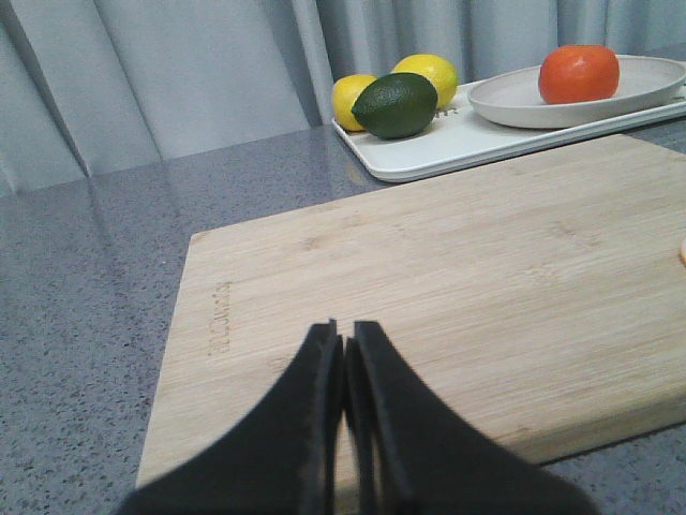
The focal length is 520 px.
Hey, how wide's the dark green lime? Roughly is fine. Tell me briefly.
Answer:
The dark green lime has a width of 7cm.
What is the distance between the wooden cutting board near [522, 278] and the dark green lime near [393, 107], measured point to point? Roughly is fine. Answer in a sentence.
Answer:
The estimated distance from the dark green lime near [393, 107] to the wooden cutting board near [522, 278] is 30cm.
